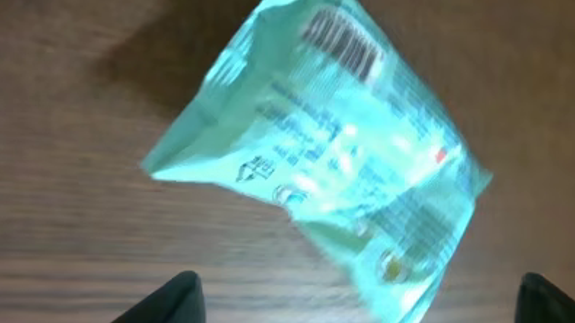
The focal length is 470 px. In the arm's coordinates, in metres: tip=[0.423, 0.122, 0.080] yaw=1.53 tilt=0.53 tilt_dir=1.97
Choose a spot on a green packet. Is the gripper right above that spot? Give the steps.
Green packet: at (315, 128)
Spot straight below the gripper: (262, 201)
Offset right in the image ≈ 0.015 m
Offset up in the image ≈ 0.024 m
Image right, in the arm's axes = (cos(yaw), sin(yaw)) = (cos(1.53), sin(1.53)) = (0.041, 0.999)
Image up, in the arm's axes = (-sin(yaw), cos(yaw)) = (-0.999, 0.041)
Move = offset right × image right + offset up × image up = 0.015 × (0.041, 0.999) + 0.024 × (-0.999, 0.041) = (-0.023, 0.016) m
Goal = tip + move = (0.423, 0.122) + (-0.023, 0.016) = (0.400, 0.138) m
Length of the move = √((-0.023)² + 0.016²) = 0.028 m
Lined up (within 0.02 m)? 0.028 ≥ 0.02, so no
